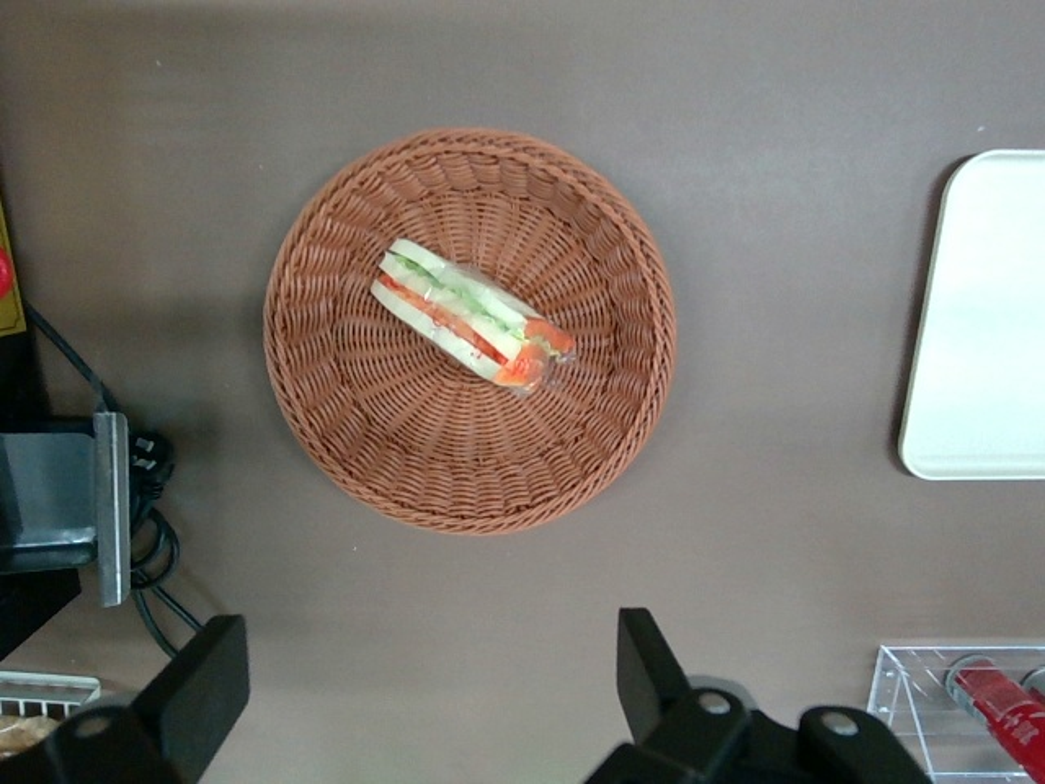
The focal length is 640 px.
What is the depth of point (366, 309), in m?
0.492
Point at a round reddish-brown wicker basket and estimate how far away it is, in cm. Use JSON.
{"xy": [611, 427], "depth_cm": 49.8}
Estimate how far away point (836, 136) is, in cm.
47.6
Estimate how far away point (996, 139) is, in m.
0.479
